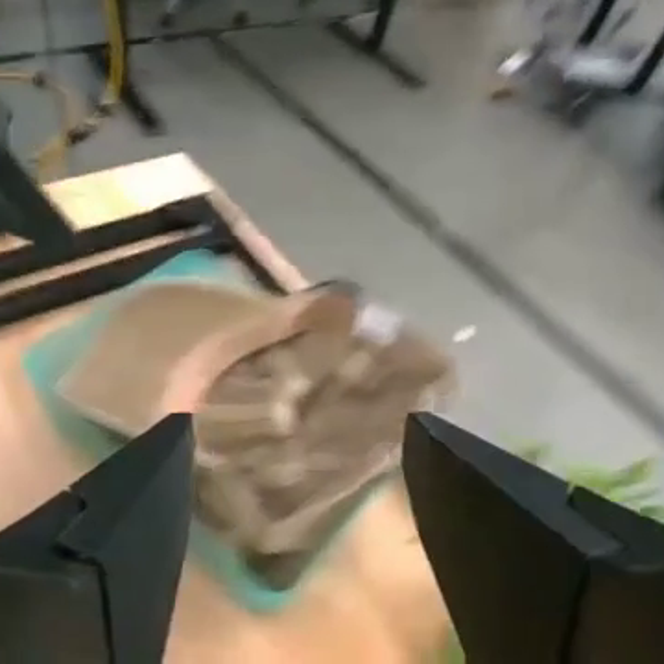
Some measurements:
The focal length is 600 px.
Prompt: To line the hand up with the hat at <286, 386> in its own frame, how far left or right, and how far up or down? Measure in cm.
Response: 1.6 to the right and 15.7 down

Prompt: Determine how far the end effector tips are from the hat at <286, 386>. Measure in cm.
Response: 38.3

